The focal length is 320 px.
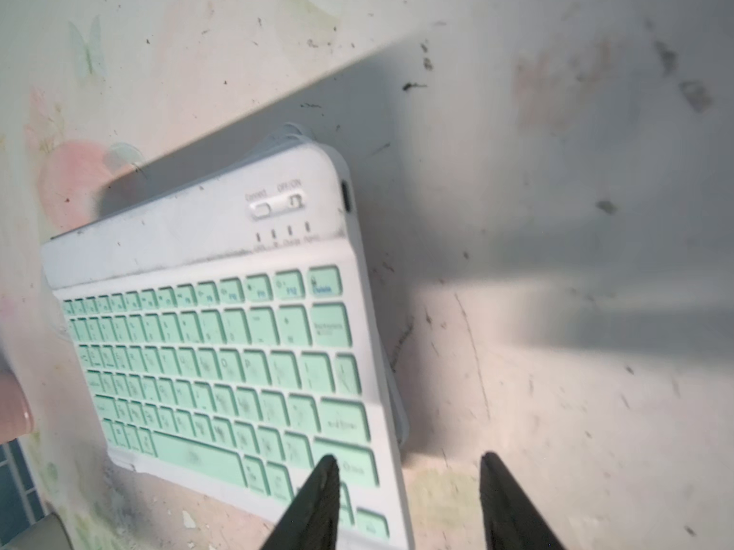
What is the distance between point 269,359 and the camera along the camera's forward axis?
13.5 centimetres

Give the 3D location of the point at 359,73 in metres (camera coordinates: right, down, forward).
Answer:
(-0.002, -0.076, 0.134)

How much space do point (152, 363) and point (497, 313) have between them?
0.183 metres

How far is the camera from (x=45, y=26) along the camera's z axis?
25.6 centimetres

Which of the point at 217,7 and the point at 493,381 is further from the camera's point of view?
the point at 217,7

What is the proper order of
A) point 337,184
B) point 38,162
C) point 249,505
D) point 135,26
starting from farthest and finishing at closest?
point 38,162 > point 135,26 > point 249,505 > point 337,184

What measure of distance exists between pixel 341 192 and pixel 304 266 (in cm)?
2.8

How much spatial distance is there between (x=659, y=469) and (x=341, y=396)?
111 mm

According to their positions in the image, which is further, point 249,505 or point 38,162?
point 38,162

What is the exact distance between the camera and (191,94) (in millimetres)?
189

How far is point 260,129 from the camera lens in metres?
0.167

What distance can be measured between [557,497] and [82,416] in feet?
1.541

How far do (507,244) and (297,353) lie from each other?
87mm

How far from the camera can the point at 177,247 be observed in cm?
15.3

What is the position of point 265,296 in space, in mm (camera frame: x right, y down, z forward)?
(-38, 8, 129)

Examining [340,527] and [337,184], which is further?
[340,527]

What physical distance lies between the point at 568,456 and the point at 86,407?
1.488 feet

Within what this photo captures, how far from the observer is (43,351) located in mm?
399

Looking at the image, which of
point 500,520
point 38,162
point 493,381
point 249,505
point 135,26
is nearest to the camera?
point 500,520

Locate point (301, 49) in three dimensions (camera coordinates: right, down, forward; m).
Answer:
(-0.027, -0.091, 0.146)

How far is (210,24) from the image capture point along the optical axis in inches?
6.78

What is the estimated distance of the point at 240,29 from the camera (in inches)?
6.40

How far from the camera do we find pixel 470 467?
136 mm
